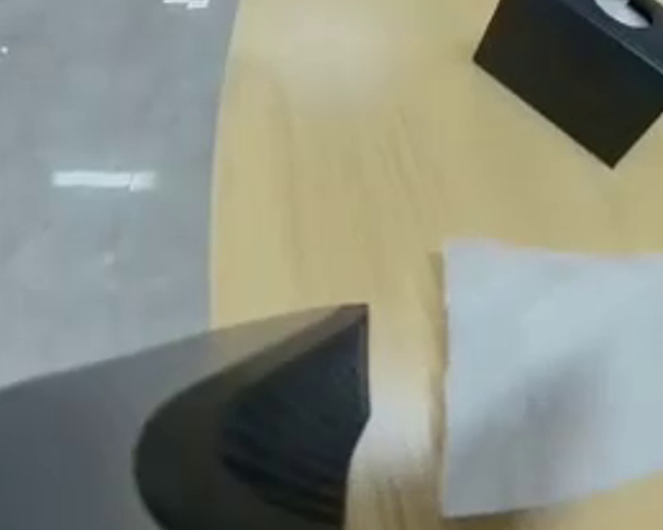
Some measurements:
Input: From where the camera stands, is the spot at pixel <454, 334> or the spot at pixel <577, 183> closer?
Output: spot at pixel <454, 334>
Input: What's the spatial distance between the spot at pixel <656, 231> and the spot at pixel <359, 103>, in centimeters? Just the number.
Output: 18.1
Input: How far off is the spot at pixel <656, 231> from whoever took this picture, in centimeters? Just the number.
Output: 16.6
Input: For this image, determine the depth of the spot at pixel <551, 119>. In centimeters, please. Just the number.
Output: 19.3
